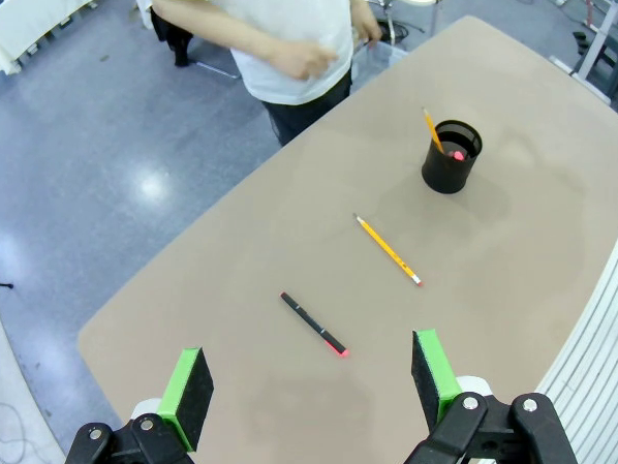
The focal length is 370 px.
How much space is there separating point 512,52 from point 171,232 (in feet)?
5.121

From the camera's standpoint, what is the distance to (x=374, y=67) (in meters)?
1.970

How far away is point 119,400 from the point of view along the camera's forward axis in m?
0.514

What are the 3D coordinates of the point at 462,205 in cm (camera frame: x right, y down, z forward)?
(26.4, -4.7, 61.0)

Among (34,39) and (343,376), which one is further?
(34,39)

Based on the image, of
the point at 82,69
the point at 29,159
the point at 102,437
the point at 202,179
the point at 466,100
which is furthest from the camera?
the point at 82,69

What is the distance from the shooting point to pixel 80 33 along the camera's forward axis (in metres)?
2.675

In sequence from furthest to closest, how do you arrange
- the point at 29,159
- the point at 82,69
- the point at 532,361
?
the point at 82,69
the point at 29,159
the point at 532,361

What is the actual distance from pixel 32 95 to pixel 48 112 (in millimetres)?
443

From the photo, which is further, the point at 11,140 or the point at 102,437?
the point at 11,140

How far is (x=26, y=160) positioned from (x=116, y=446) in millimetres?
2790

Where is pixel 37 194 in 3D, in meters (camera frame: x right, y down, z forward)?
(-1.691, -0.246, 1.907)

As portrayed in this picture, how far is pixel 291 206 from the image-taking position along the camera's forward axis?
0.635 metres

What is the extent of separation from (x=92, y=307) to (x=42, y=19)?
2933 millimetres

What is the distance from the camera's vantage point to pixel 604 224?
1.861 feet

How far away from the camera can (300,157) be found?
0.676 metres

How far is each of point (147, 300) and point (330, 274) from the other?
1.012 ft

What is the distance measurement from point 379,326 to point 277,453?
0.241 m

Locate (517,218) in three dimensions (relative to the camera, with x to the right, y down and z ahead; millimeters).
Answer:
(365, -26, 590)

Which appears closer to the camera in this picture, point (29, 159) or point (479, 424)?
point (479, 424)

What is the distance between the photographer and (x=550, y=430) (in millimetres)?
75

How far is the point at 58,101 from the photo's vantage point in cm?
226.3

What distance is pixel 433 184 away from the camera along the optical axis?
61.8 centimetres
